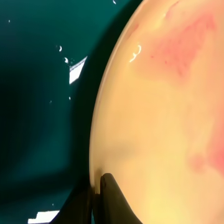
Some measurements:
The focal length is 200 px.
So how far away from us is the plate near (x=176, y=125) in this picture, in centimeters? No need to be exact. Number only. 11
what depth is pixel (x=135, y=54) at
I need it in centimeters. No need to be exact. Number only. 10
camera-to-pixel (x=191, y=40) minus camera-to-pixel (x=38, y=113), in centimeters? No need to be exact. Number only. 2
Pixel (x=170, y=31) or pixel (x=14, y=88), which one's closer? pixel (x=14, y=88)
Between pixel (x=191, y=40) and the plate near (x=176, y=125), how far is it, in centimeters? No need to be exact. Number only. 5
